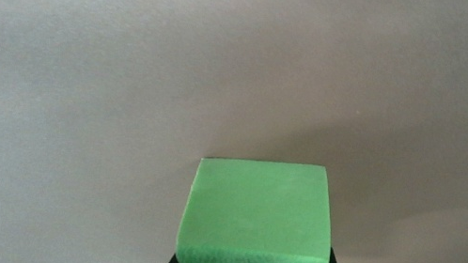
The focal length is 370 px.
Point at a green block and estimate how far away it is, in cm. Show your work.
Pixel: (253, 239)
Edges: (176, 247), (328, 262)
Size in the image = √((328 - 176)² + (262 - 247)²) = 153 px
True size ≈ 5.4 cm
Distance = focal length × true size / size in the image = 370 × 5.4 / 153 = 13.1 cm
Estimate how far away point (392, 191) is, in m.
0.180
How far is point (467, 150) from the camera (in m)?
0.166
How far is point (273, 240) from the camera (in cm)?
13.1
